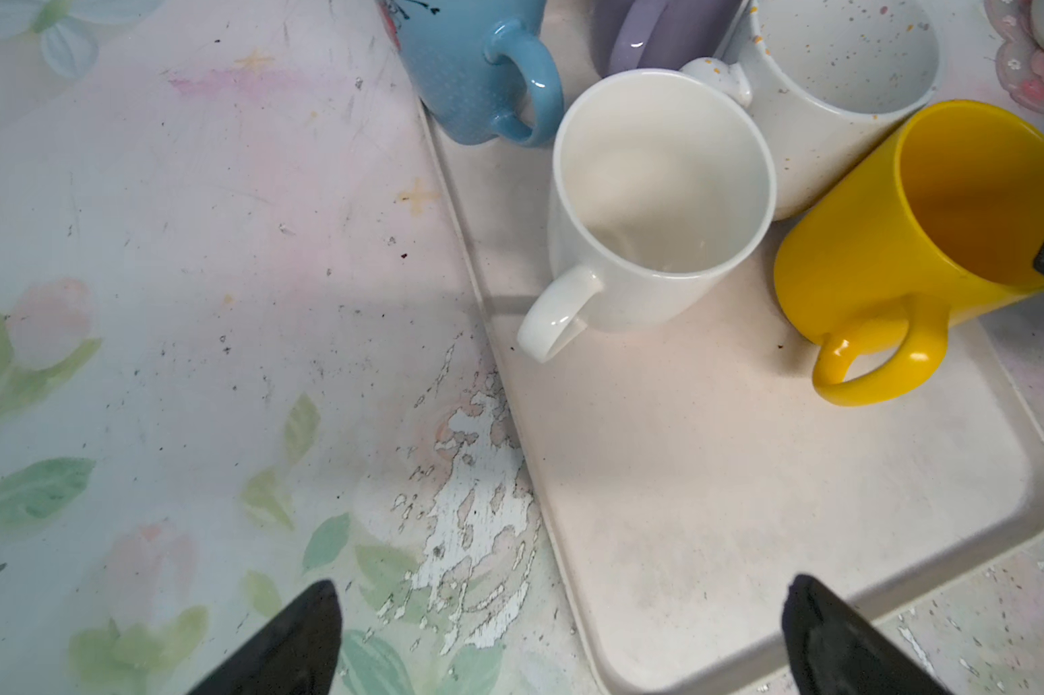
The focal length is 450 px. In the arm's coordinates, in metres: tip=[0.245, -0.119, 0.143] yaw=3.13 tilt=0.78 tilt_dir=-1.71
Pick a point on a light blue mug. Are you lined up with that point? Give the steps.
Light blue mug: pixel (463, 54)
Where the gripper would land if lowered straight down: (527, 522)
Gap right in the picture ≈ -0.036 m
Gap up in the picture ≈ 0.187 m
Picture right, in the arm's axes = (cos(yaw), sin(yaw)) = (cos(3.13), sin(3.13)) = (-1.000, 0.012)
Picture up, in the arm's axes = (-sin(yaw), cos(yaw)) = (-0.012, -1.000)
Move = gap right * picture right + gap up * picture up = -0.036 * (-1.000, 0.012) + 0.187 * (-0.012, -1.000) = (0.034, -0.187) m
Target = tip + move = (0.245, -0.119) + (0.034, -0.187) = (0.279, -0.306) m
Distance to move = sqrt(0.034^2 + (-0.187)^2) = 0.190 m
Lined up (within 0.02 m)? 0.190 >= 0.02, so no
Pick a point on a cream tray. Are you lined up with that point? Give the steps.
Cream tray: pixel (770, 489)
Where the gripper would land if lowered straight down: (527, 522)
Gap right in the picture ≈ 0.126 m
Gap up in the picture ≈ 0.012 m
Picture right, in the arm's axes = (cos(yaw), sin(yaw)) = (cos(3.13), sin(3.13)) = (-1.000, 0.012)
Picture up, in the arm's axes = (-sin(yaw), cos(yaw)) = (-0.012, -1.000)
Move = gap right * picture right + gap up * picture up = 0.126 * (-1.000, 0.012) + 0.012 * (-0.012, -1.000) = (-0.126, -0.010) m
Target = tip + move = (0.245, -0.119) + (-0.126, -0.010) = (0.119, -0.129) m
Distance to move = sqrt((-0.126)^2 + (-0.010)^2) = 0.126 m
Lined up (within 0.02 m)? 0.126 >= 0.02, so no
